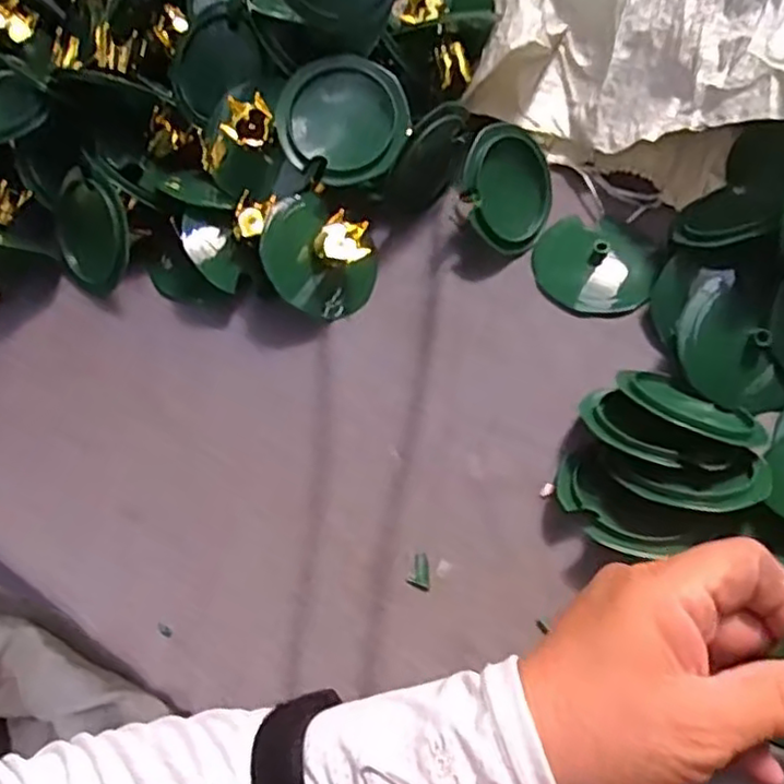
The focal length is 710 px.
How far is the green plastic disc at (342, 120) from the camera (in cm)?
41.5
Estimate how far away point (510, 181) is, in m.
0.432
